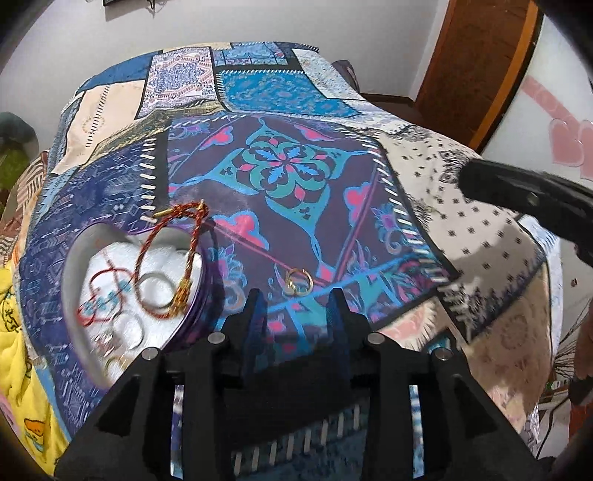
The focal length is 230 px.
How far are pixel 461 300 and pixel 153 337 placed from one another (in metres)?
0.206

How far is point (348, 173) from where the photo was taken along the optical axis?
18.1cm

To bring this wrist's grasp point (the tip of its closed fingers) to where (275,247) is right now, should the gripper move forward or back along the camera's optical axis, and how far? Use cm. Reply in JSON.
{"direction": "forward", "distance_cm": 2.1}

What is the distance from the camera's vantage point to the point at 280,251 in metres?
0.151

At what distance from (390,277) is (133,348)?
171 mm

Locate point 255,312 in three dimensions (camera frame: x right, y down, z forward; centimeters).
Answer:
(-1.9, 3.2, 9.5)

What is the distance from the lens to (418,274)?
6.45 inches

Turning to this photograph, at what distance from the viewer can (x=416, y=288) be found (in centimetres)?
15.5

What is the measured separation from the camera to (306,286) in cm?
14.5

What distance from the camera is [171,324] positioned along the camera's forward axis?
91mm

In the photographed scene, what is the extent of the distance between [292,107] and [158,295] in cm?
37.5

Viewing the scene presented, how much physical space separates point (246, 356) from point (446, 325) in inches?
5.88

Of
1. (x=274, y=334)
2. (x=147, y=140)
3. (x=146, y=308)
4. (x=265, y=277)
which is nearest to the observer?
(x=146, y=308)

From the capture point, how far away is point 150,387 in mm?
47

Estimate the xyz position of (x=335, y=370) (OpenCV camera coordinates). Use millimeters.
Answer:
(21, 76, 114)

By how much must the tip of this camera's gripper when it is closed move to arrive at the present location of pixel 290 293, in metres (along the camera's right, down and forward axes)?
(-0.004, 0.000, 0.010)

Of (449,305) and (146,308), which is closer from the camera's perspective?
(146,308)

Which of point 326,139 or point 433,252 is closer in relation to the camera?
point 433,252

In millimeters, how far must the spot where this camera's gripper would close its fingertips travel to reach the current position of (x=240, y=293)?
35

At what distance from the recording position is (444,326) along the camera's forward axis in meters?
0.138

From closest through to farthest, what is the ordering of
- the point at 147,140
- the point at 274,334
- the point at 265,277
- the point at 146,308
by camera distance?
the point at 146,308 < the point at 274,334 < the point at 265,277 < the point at 147,140

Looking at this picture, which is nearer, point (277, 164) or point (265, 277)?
point (265, 277)

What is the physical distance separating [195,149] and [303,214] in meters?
0.105

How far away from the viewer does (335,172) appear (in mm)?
177

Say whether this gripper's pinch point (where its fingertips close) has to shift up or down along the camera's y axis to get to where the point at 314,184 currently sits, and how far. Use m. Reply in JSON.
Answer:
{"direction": "up", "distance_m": 0.075}

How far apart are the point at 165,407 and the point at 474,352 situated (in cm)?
19.1

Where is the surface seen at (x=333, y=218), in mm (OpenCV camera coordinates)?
(26, -15, 166)
